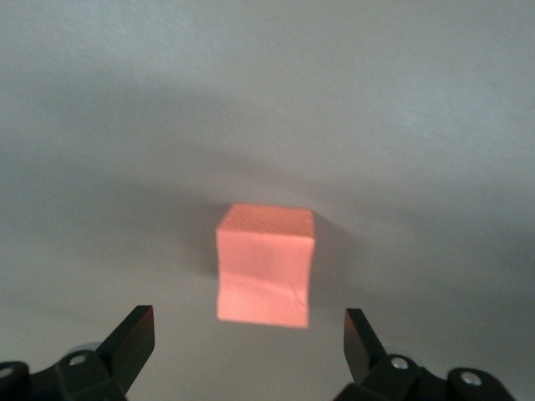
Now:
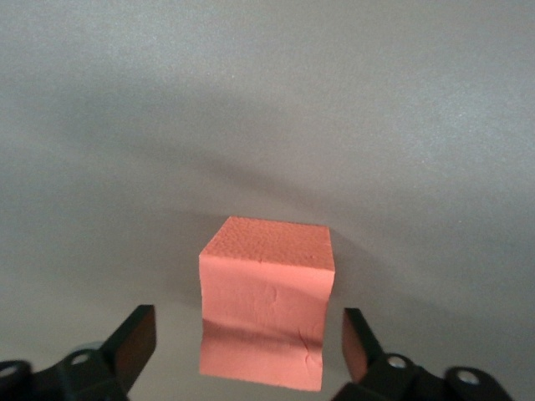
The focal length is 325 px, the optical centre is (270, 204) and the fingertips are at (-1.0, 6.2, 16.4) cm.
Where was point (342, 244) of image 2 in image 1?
[322, 222]
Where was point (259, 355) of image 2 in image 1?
[261, 302]
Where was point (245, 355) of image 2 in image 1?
[251, 302]
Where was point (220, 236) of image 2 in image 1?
[228, 216]
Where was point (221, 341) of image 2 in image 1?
[233, 291]
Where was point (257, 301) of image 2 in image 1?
[259, 262]
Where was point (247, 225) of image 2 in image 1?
[249, 208]
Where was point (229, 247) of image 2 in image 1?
[237, 224]
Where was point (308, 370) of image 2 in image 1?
[297, 312]
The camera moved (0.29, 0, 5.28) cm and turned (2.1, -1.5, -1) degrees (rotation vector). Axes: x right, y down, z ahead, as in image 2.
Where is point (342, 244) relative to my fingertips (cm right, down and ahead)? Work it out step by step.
In image 1: (322, 222)
Lens distortion: small, but the point shifts too little to triangulate reliably
Depth by eye ≈ 18.5 cm
Right of the camera = (x - centre x) * depth / focal length = (342 - 270) * 18.5 / 325 = 4.1 cm
Down from the camera = (y - centre y) * depth / focal length = (244 - 204) * 18.5 / 325 = 2.3 cm
Offset = (right, down, depth) - fingertips = (4.1, 2.3, 18.5) - (-1.0, 6.2, 16.4) = (5.1, -3.9, 2.1) cm
Would the fingertips close on that exact spot? no
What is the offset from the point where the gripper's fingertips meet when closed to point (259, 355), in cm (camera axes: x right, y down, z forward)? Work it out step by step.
In image 1: (261, 302)
Lens distortion: small
With the camera's turn undone = (261, 302) rotated by (-2.1, 1.5, 1) degrees = (268, 315)
Shift in y = 315 - 355 = -40 px
Pixels from centre = 315 - 204 = 111 px
Depth = (focal length * move down - pixels from centre * move ahead) / shift = (325 * 0 - 111 * 5.28) / (-40) = (0 - 586.08) / (-40) = -586.08 / (-40) = 14.7 cm
Right of the camera = (x - centre x) * depth / focal length = (259 - 270) * 14.7 / 325 = -0.5 cm
Down from the camera = (y - centre y) * depth / focal length = (355 - 204) * 14.7 / 325 = 6.8 cm
Offset = (right, down, depth) - fingertips = (-0.5, 6.8, 14.7) - (-1.0, 6.2, 16.4) = (0.5, 0.6, -1.7) cm
Would the fingertips close on that exact spot? yes
